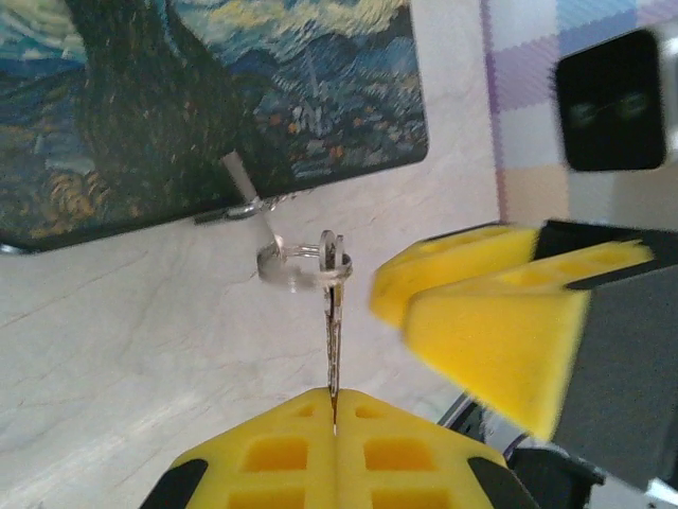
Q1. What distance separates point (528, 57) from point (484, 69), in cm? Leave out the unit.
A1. 9.1

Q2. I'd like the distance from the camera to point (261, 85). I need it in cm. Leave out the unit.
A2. 17.1

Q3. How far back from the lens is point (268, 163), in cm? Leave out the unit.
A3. 17.4

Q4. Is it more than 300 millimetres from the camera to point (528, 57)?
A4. Yes

